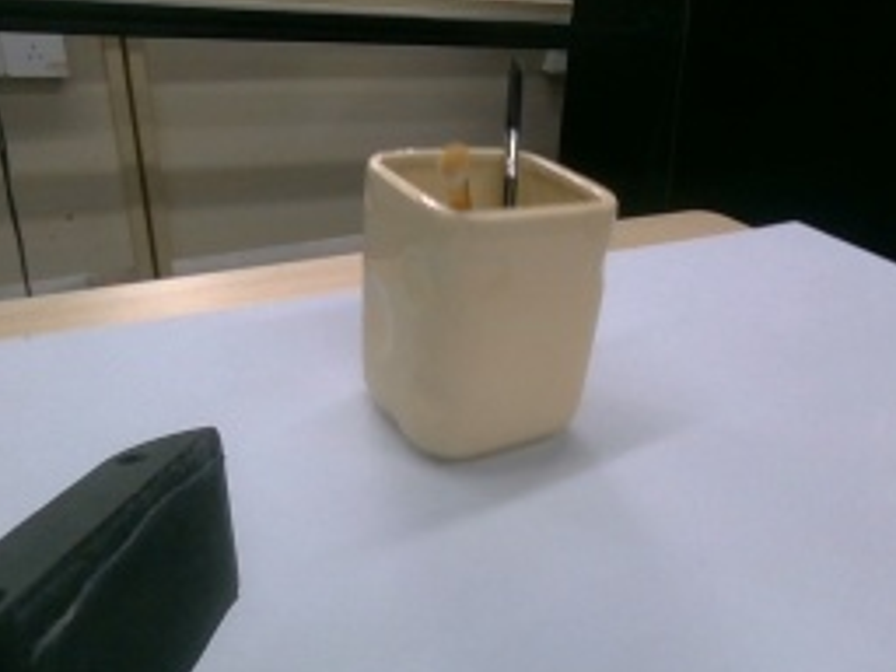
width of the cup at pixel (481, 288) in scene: 9.7 centimeters
